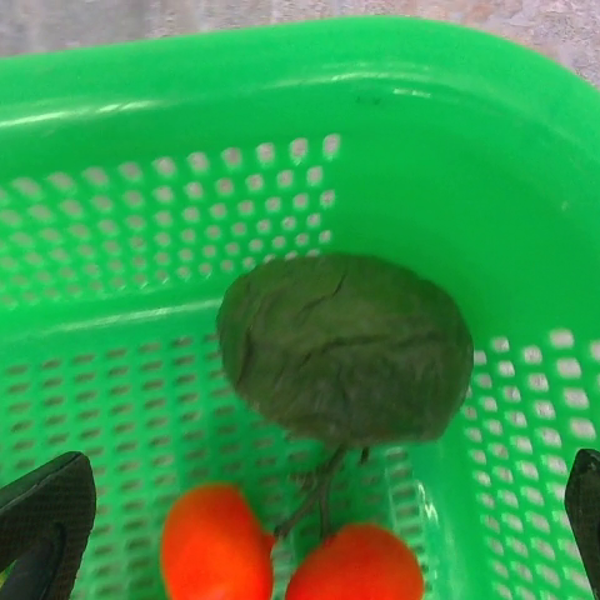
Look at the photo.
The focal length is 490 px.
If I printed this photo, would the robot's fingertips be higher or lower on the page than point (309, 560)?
higher
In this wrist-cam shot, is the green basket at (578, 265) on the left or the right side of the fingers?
right
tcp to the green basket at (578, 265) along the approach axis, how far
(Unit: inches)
0.9 in
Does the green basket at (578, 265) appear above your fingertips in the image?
yes
